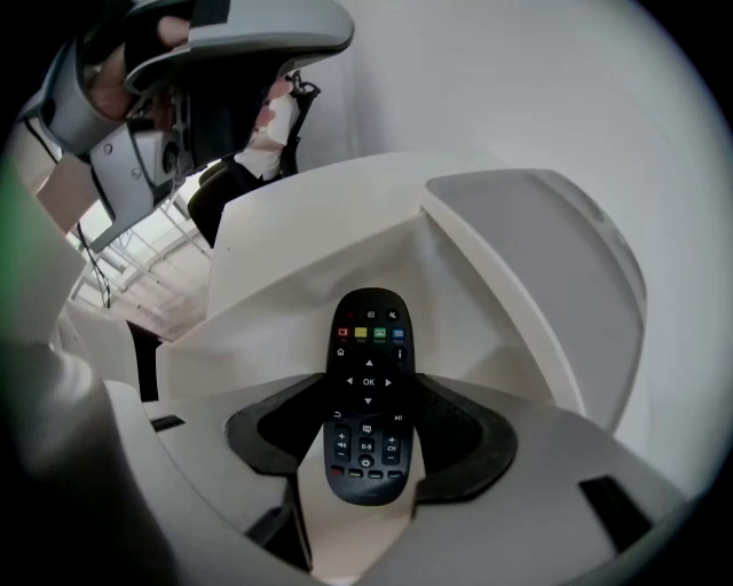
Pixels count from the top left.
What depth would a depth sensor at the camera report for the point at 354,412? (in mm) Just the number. 72
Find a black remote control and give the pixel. 368,389
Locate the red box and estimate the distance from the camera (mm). not in the image
